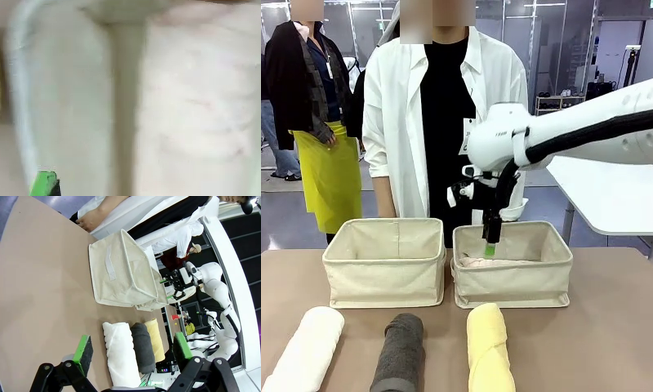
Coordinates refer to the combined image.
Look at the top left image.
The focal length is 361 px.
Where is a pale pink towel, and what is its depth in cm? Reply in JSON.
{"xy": [194, 144], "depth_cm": 20.1}
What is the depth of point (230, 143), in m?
0.20
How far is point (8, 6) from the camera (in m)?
0.26
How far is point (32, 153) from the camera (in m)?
0.16
